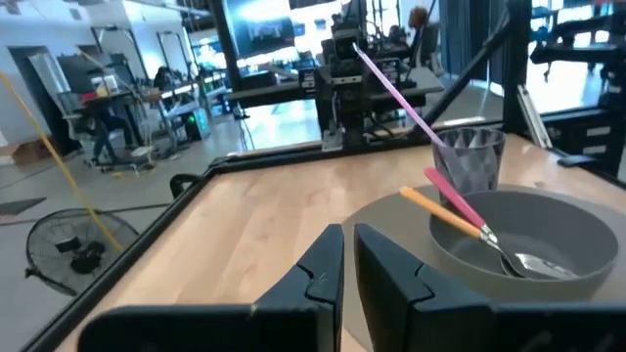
Input: Is the orange handle located at (409, 194) within a radius of 400 millimetres around the gripper fingertips? Reply YES or NO.
Output: YES
Input: Is the long pink utensil located at (446, 189) within a radius of 200 millimetres around the gripper fingertips? Reply YES or NO.
Output: NO
